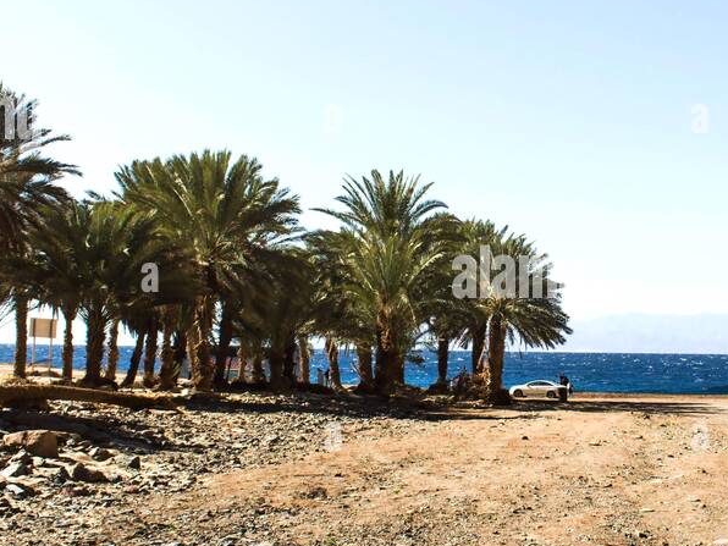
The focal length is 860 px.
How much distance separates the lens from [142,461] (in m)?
14.8

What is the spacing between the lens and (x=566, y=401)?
41.6 m

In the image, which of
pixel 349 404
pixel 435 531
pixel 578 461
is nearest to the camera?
pixel 435 531

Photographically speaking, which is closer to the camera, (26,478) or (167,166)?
(26,478)

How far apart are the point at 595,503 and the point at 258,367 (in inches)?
1440

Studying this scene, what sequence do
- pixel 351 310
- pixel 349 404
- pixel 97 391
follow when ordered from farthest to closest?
pixel 351 310, pixel 349 404, pixel 97 391

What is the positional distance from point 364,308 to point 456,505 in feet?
78.0

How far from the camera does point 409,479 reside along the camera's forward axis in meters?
14.2

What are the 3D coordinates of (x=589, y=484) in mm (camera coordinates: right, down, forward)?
(3698, 3486, 13598)

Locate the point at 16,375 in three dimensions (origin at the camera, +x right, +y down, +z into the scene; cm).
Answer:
(-1478, 459, 4048)

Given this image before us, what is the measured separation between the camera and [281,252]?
33067mm

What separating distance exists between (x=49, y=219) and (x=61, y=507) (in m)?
21.0

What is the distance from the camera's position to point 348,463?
52.8 ft

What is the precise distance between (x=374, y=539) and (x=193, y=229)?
23.7m

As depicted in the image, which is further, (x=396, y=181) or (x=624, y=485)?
(x=396, y=181)

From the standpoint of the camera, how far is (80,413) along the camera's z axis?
2070cm

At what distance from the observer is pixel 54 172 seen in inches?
1065

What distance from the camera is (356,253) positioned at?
34901mm

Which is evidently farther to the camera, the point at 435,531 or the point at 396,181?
the point at 396,181

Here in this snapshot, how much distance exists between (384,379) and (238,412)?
40.2 ft

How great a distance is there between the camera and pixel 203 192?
31911 mm

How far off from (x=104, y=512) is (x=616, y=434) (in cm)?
1547

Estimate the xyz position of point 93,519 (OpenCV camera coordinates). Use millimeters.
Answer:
(-3065, 2878, 10481)
